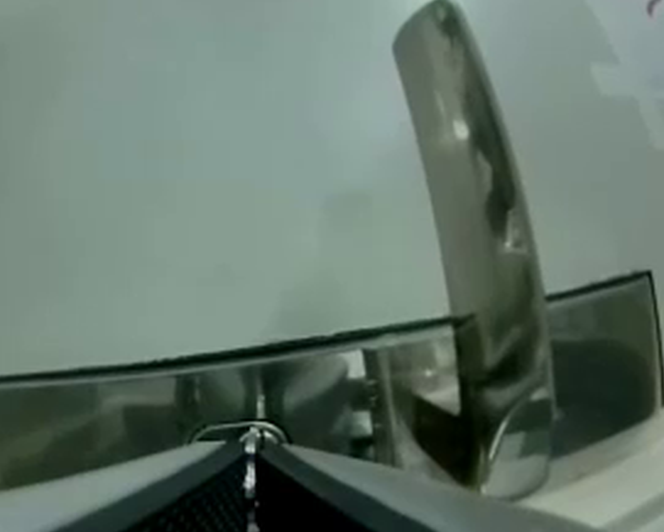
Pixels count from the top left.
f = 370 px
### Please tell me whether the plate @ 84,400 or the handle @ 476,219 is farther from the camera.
plate

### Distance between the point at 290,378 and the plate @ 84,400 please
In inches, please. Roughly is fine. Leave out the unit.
3

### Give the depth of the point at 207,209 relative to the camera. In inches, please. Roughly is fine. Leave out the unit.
5

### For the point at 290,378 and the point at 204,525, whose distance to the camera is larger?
point at 290,378

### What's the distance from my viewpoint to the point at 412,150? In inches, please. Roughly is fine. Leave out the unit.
6

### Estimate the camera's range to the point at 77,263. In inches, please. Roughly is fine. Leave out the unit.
5

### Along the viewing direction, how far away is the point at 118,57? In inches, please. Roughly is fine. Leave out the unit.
6

